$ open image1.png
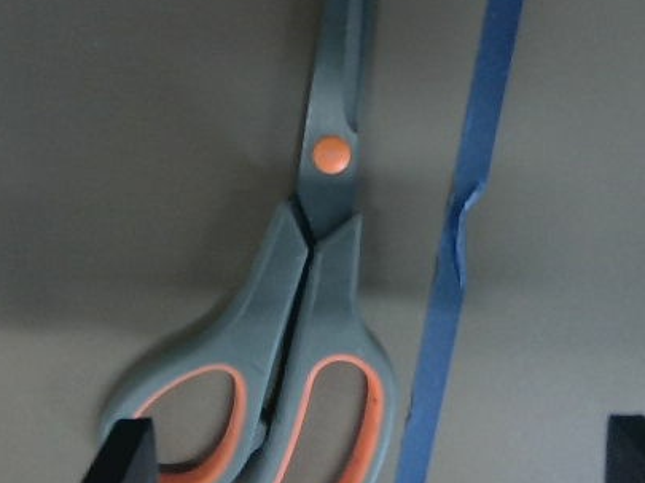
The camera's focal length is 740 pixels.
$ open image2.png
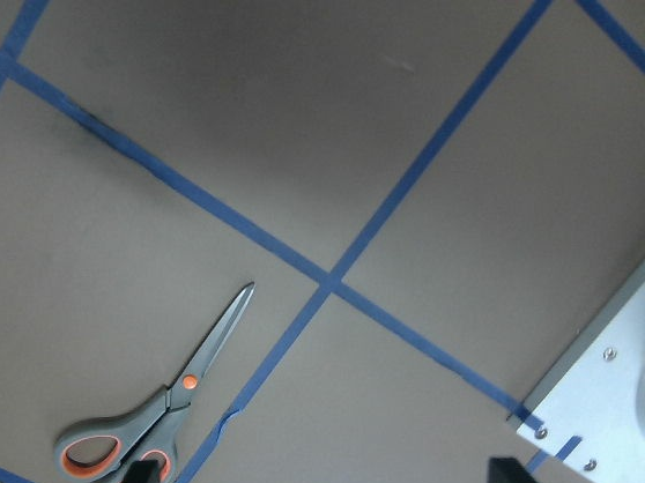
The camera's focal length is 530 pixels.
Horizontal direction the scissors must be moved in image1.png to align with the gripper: right.
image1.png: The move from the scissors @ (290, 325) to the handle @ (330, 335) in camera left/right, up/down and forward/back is 1 centimetre right, 0 centimetres down and 0 centimetres back.
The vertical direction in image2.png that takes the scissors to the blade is up.
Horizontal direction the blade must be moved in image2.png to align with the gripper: right.
